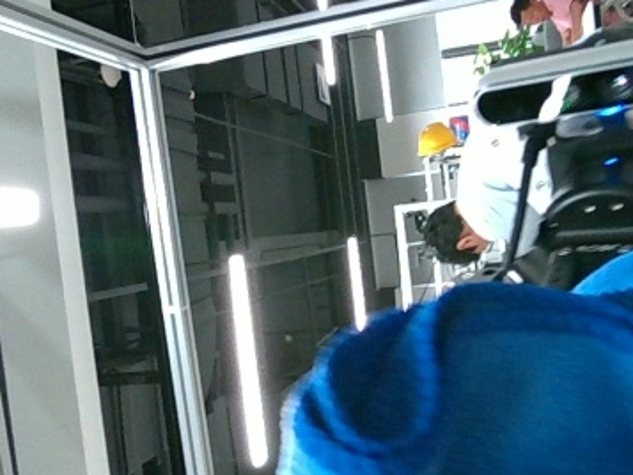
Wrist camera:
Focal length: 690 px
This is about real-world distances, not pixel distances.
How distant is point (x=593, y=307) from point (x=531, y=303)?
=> 1.3 cm
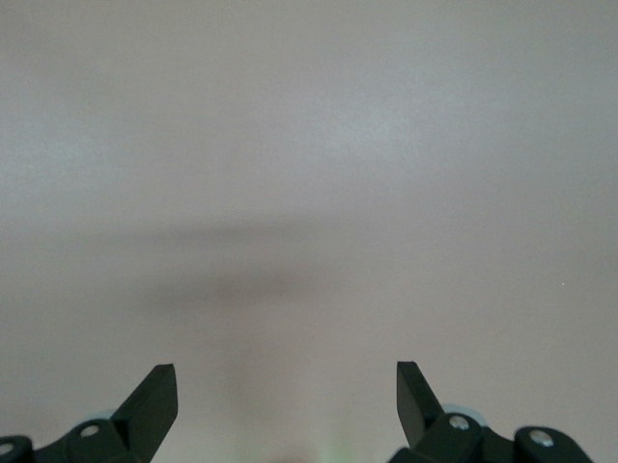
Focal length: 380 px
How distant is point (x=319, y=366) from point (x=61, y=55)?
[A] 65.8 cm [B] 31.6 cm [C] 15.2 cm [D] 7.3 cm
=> A
